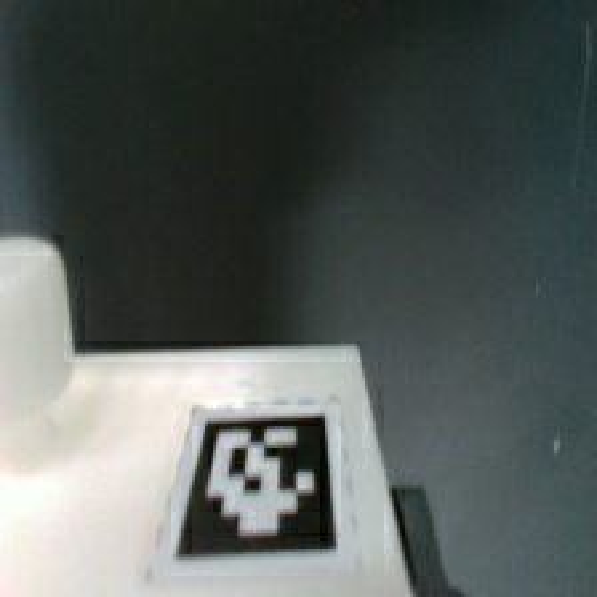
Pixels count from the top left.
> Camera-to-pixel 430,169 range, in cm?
Around 12.2 centimeters
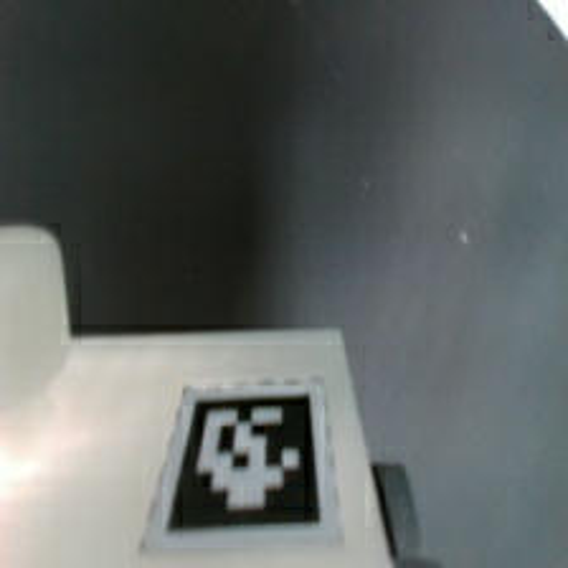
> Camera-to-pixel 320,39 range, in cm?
Around 11.3 centimeters
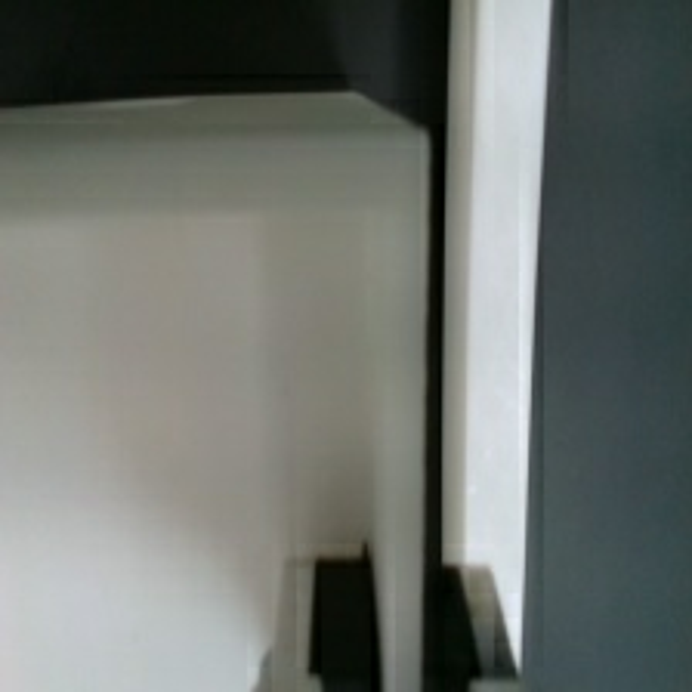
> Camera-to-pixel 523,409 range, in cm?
Around 15.3 centimeters
